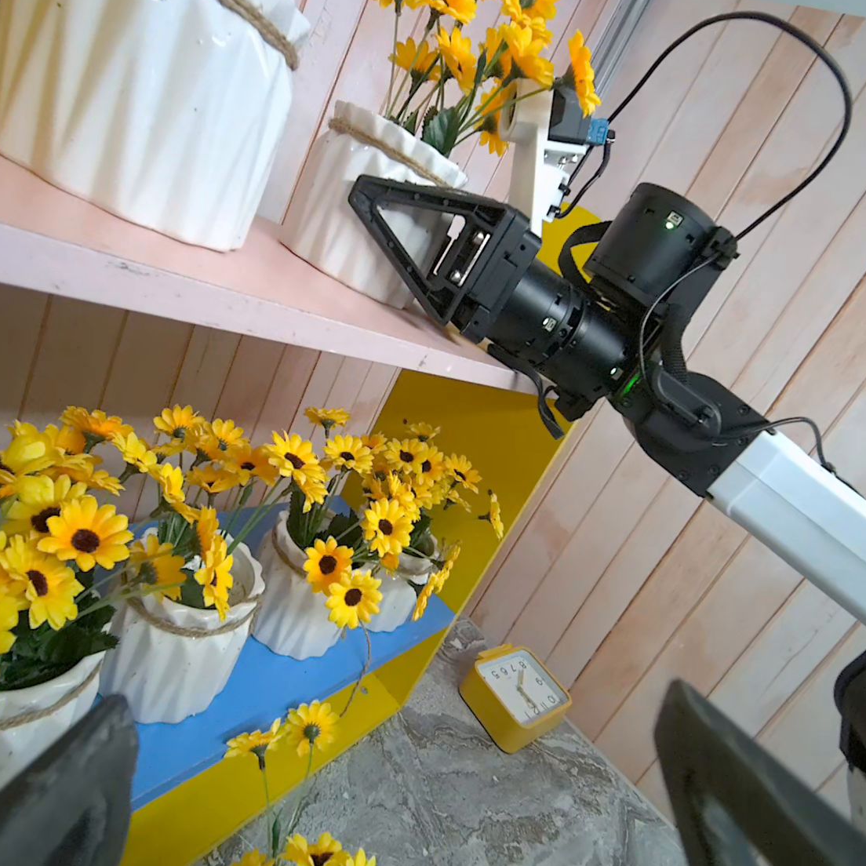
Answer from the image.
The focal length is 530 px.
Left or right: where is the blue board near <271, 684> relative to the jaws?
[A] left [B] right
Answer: A
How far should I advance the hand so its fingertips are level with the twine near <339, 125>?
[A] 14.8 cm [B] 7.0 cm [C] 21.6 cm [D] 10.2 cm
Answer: C
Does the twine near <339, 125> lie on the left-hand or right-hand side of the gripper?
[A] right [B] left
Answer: B
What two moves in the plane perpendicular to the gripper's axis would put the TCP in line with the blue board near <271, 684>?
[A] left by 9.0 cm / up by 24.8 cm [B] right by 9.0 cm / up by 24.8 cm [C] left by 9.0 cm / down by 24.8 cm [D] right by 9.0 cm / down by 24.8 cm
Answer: C
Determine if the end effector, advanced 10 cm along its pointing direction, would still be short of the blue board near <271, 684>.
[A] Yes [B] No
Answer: A
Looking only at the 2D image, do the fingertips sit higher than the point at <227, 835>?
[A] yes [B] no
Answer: A
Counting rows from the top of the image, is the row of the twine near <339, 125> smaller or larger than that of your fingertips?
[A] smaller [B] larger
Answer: A
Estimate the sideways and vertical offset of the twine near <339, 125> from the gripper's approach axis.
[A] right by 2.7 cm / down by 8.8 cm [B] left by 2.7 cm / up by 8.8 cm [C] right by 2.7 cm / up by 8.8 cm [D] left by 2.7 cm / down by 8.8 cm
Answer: B
